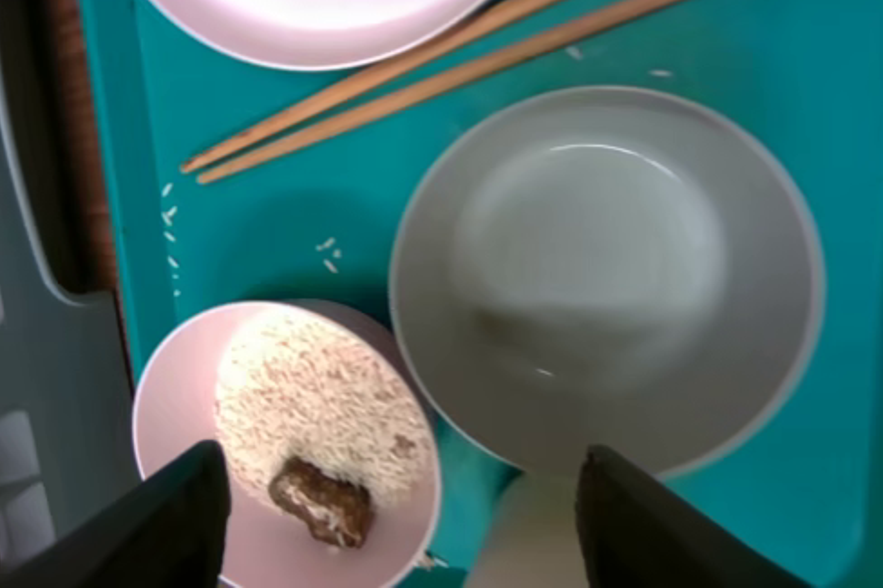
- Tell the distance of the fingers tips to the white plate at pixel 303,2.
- 18.0 cm
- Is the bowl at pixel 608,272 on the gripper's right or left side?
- Right
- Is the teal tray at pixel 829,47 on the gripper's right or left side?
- Right
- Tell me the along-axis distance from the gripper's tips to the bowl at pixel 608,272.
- 11.8 cm
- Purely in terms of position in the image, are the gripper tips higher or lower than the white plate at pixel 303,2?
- Lower
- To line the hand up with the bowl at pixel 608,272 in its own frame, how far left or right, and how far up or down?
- Right 7.4 cm / down 2.0 cm
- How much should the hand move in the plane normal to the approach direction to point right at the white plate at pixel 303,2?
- Left 3.7 cm / up 6.8 cm
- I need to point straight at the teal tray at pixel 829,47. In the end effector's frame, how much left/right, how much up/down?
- Right 13.5 cm / up 5.6 cm
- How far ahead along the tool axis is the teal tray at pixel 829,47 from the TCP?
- 12.5 cm
